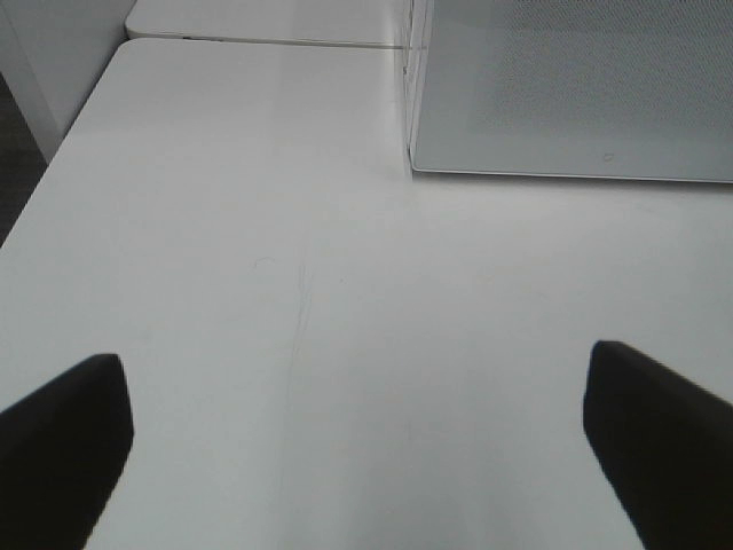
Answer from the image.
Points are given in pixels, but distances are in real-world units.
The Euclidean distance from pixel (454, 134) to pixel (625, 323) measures twenty centimetres.
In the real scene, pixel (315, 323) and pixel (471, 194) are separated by twenty centimetres, point to point.
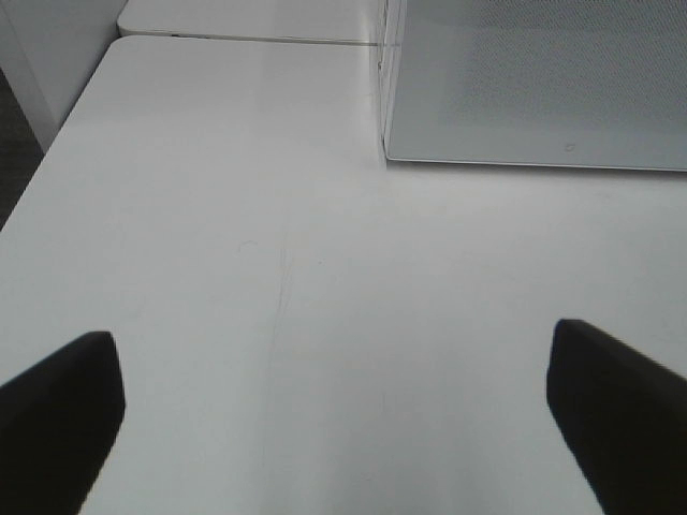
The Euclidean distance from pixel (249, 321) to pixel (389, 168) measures twenty-two centimetres.
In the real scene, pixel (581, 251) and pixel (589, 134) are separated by eleven centimetres, point to point.
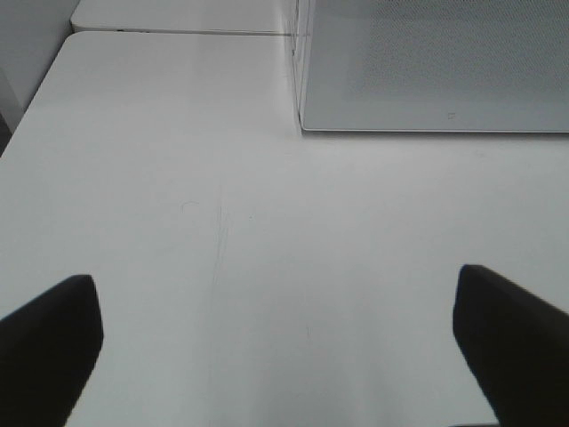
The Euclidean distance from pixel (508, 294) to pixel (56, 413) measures ten centimetres.
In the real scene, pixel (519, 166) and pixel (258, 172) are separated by thirty centimetres, point to point.
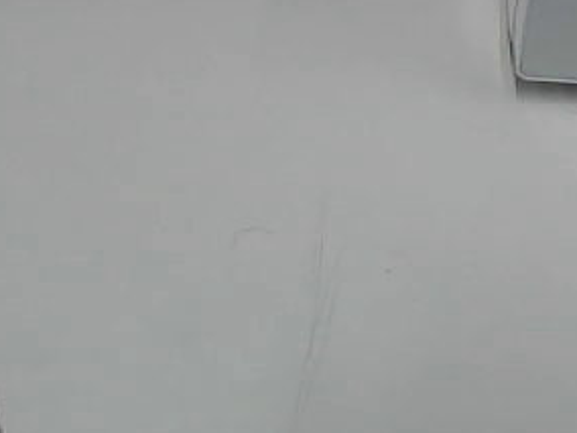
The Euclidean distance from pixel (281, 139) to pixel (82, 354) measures fifteen centimetres.
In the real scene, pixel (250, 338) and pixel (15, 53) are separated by twenty-four centimetres, point to point.
